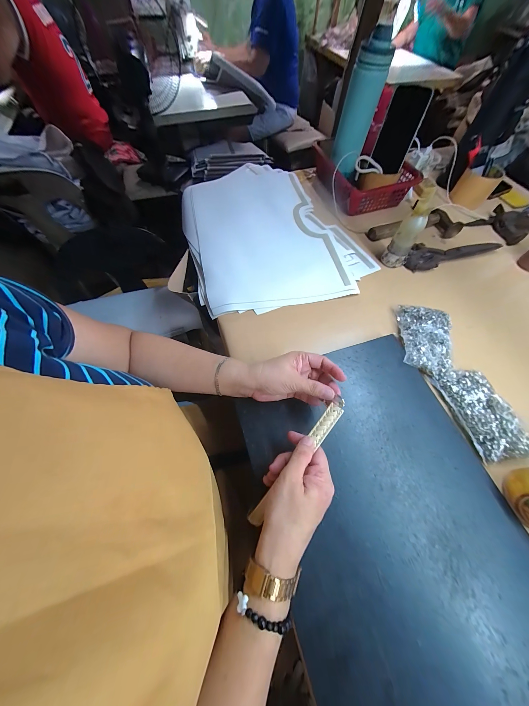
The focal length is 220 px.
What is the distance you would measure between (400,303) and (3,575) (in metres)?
0.55

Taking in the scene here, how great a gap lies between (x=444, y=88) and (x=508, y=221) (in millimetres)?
1578

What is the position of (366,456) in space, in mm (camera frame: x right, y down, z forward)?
(142, 144, 311)

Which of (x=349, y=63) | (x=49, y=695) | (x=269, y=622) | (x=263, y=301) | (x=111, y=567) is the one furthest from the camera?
(x=349, y=63)

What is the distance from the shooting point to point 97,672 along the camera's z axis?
95 millimetres

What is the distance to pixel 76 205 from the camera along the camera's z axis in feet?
3.01

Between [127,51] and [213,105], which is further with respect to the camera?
[213,105]

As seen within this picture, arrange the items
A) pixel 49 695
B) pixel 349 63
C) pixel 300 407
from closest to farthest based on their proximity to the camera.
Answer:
1. pixel 49 695
2. pixel 300 407
3. pixel 349 63

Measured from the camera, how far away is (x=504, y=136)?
534mm

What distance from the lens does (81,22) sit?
1036 mm

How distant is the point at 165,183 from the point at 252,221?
745mm

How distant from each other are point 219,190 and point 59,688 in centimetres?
76.8

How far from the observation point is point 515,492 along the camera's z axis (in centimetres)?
29.3

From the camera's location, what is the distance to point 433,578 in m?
0.25

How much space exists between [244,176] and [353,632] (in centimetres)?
88.4

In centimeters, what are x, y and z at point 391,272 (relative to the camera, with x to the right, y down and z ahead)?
(28.2, -17.9, 49.2)

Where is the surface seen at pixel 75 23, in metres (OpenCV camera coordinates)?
(-0.899, -1.565, 1.056)

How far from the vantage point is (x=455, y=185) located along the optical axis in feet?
1.91

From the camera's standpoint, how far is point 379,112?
0.54 meters

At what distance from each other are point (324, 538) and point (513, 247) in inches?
29.74

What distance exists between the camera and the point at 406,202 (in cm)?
60.2

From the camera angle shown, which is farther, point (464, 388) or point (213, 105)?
point (213, 105)

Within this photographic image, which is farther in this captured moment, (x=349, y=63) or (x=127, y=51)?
(x=127, y=51)
